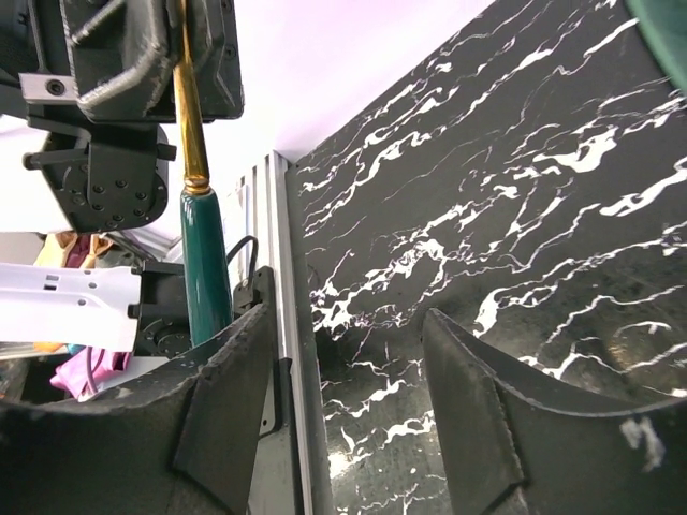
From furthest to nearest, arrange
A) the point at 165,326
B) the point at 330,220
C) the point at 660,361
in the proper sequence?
the point at 330,220
the point at 165,326
the point at 660,361

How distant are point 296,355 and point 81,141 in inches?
10.91

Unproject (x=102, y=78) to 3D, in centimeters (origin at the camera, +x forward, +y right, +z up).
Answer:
(13.6, -8.1, 6.0)

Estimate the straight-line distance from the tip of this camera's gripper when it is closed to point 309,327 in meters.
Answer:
0.300

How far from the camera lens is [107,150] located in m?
0.241

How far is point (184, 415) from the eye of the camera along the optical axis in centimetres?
7.4

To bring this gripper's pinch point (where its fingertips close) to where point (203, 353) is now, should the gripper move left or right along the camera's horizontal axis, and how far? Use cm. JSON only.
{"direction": "left", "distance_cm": 3.2}

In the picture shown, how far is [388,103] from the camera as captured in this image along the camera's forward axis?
0.496m

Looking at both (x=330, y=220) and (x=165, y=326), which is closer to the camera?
(x=165, y=326)

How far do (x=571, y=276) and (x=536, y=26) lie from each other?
255 millimetres

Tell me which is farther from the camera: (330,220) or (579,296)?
(330,220)

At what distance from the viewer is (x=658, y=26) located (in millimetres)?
308

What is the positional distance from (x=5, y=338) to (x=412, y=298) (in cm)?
33.0

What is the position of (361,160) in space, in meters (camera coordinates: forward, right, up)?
(0.490, 0.016, 0.119)

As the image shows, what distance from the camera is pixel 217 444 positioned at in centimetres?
9.1

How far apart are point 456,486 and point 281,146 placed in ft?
1.960

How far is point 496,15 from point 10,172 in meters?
0.448

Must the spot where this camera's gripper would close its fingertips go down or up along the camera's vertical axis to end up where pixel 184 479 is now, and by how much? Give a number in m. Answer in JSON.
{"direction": "down", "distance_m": 0.019}

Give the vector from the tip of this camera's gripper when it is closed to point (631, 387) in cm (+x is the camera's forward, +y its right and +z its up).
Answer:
(9.1, 16.6, -5.3)

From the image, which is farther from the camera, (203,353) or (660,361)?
(660,361)

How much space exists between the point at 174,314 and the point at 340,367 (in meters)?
0.156

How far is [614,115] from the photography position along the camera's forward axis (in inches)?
12.14

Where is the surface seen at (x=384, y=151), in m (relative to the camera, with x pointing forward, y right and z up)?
(0.467, 0.041, 0.123)

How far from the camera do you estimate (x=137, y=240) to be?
721 mm

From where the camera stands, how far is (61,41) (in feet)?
0.487

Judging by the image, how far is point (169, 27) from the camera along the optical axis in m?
0.096

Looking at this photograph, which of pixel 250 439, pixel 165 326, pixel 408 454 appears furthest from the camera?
pixel 165 326
